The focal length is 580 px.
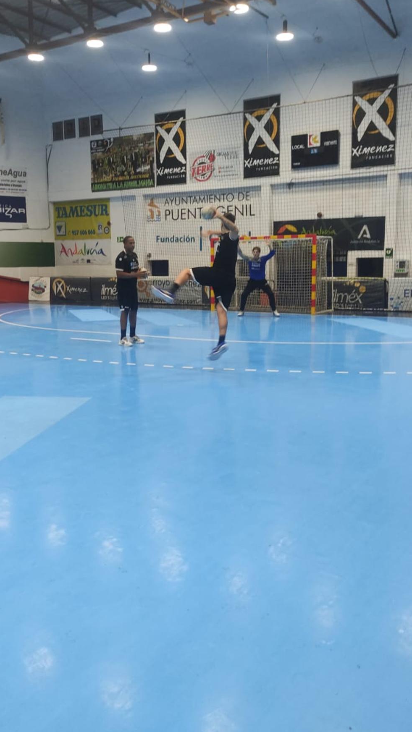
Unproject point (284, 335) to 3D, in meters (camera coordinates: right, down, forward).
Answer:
(1.66, -0.66, 12.19)

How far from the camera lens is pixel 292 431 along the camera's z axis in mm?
5536

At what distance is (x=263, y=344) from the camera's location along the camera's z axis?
10916mm

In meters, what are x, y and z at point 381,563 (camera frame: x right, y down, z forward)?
(0.94, 1.05, 3.15)

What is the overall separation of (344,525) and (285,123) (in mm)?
18220

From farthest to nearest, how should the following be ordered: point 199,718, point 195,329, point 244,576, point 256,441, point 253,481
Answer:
point 195,329
point 256,441
point 253,481
point 244,576
point 199,718

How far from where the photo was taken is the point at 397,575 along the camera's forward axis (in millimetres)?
3036

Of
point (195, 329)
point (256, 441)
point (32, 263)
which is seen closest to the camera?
point (256, 441)

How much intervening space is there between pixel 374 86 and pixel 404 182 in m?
3.11

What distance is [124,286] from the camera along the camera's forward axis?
33.5 ft

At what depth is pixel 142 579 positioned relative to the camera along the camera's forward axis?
9.87 feet

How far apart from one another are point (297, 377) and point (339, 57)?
1462cm

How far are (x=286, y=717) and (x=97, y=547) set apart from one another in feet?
5.01

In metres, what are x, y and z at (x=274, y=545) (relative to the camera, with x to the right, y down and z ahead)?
(0.39, 1.03, 3.34)

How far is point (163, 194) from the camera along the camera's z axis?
2230cm

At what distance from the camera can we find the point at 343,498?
3982 millimetres

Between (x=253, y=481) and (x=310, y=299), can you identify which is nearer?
(x=253, y=481)

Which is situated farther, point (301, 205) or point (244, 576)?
point (301, 205)

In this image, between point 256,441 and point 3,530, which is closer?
point 3,530

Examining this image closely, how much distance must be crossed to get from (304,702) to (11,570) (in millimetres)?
1681

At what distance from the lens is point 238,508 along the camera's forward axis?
3.83 m

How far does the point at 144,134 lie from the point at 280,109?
19.0ft

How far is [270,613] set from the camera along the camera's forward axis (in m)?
2.72
